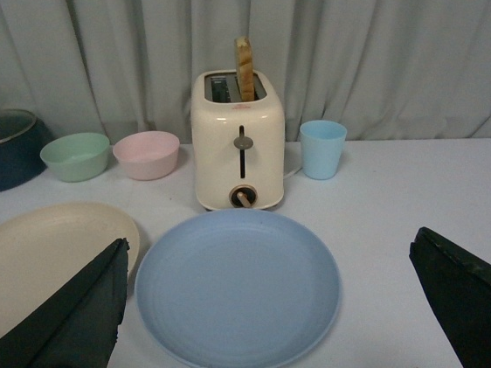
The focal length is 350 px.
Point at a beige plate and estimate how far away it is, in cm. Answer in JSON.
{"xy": [27, 262], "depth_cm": 44.2}
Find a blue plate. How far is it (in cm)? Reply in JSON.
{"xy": [236, 289], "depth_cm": 39.9}
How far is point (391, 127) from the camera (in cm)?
69.8
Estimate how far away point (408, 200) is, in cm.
54.2
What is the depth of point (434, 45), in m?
0.598
